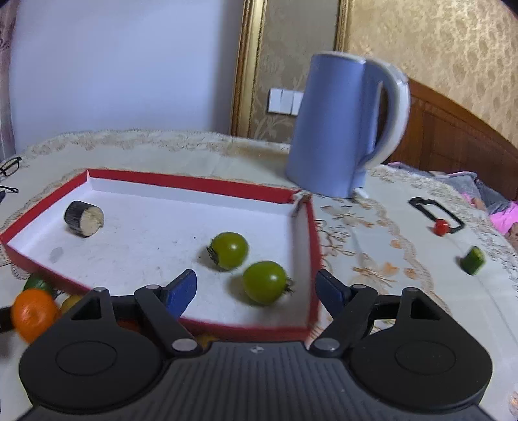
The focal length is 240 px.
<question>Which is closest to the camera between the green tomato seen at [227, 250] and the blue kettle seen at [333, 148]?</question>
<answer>the green tomato</answer>
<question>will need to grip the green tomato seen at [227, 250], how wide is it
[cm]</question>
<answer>~3.2 centimeters</answer>
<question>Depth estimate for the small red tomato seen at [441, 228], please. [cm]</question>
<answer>~30.6 centimeters</answer>
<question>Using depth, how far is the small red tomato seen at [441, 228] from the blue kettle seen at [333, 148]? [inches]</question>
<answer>~8.7 inches</answer>
